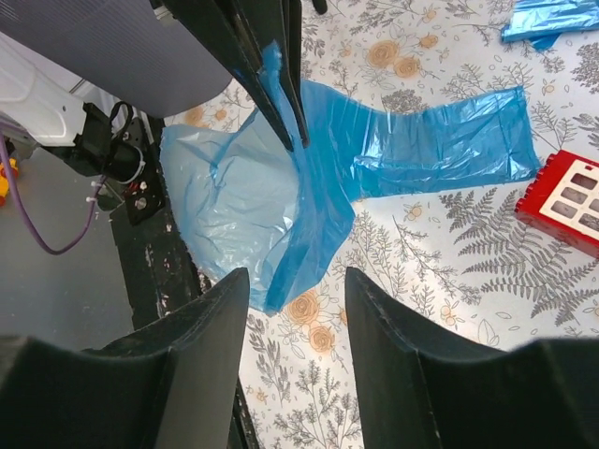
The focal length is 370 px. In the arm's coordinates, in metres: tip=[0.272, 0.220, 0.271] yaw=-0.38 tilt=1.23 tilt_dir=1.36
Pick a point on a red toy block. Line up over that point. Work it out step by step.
Red toy block: at (558, 205)
Where the gripper would land: (405, 321)
Offset right in the picture: about 0.141 m
Offset up in the picture: about 0.089 m
Picture right, in the arm's axes = (cos(yaw), sin(yaw)) = (cos(-0.38), sin(-0.38)) = (0.929, -0.371)
Picture up, in the arm's axes = (-sin(yaw), cos(yaw)) = (0.371, 0.929)
Move = offset right * picture right + offset up * picture up = 0.141 * (0.929, -0.371) + 0.089 * (0.371, 0.929) = (0.164, 0.030) m
New position = tip + move = (0.272, 0.220) + (0.164, 0.030) = (0.436, 0.250) m
Length of the move = sqrt(0.164^2 + 0.030^2) = 0.167 m
Lined up to begin with (within 0.02 m)? 0.167 >= 0.02, so no
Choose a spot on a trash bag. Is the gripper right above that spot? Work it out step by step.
Trash bag: at (452, 147)
Where the gripper would land: (405, 321)
Offset right in the picture: about 0.067 m
Offset up in the picture: about 0.175 m
Picture right, in the arm's axes = (cos(yaw), sin(yaw)) = (cos(-0.38), sin(-0.38)) = (0.929, -0.371)
Picture up, in the arm's axes = (-sin(yaw), cos(yaw)) = (0.371, 0.929)
Move = offset right * picture right + offset up * picture up = 0.067 * (0.929, -0.371) + 0.175 * (0.371, 0.929) = (0.127, 0.138) m
New position = tip + move = (0.272, 0.220) + (0.127, 0.138) = (0.399, 0.358) m
Length of the move = sqrt(0.127^2 + 0.138^2) = 0.188 m
Lined up (within 0.02 m)? 0.188 >= 0.02, so no
